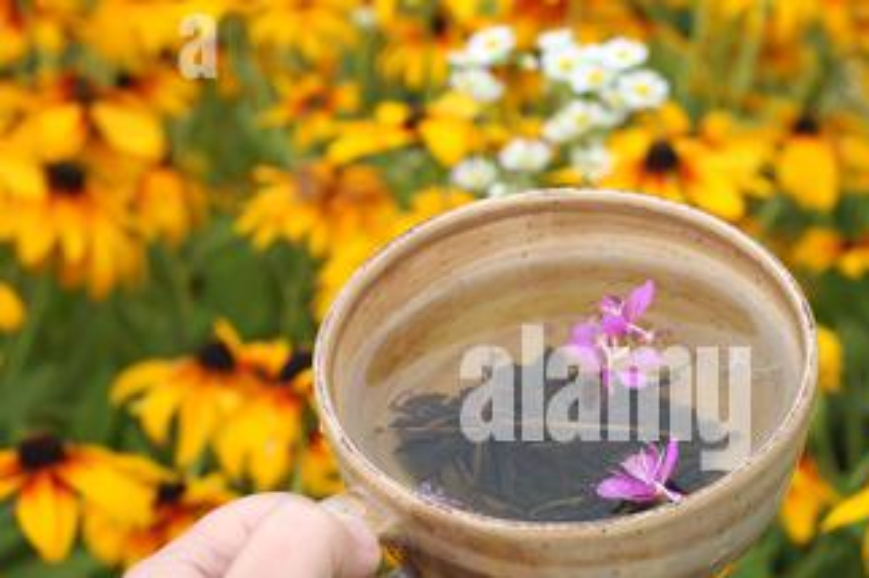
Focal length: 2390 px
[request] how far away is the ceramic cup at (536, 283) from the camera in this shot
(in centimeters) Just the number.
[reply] 60.2
